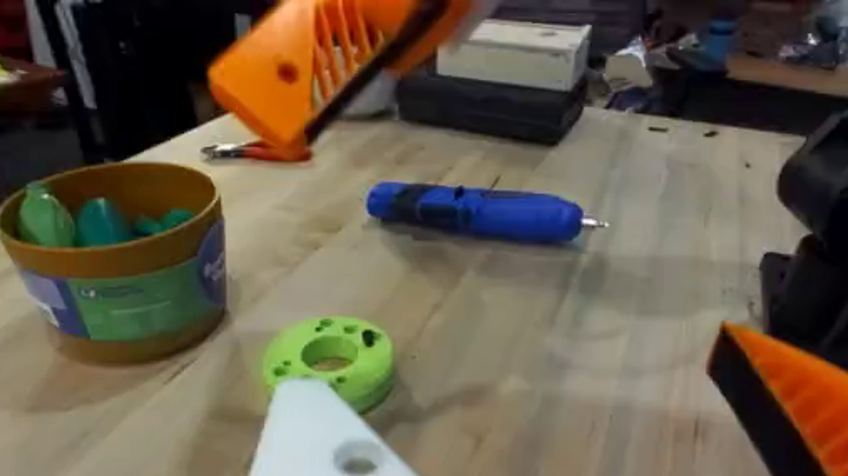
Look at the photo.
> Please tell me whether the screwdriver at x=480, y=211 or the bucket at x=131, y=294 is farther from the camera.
screwdriver
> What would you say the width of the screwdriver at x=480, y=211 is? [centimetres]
4.4
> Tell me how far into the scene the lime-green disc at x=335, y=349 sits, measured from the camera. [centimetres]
42.7
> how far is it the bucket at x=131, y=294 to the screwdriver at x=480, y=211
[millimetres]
304
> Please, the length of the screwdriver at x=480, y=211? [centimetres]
23.6
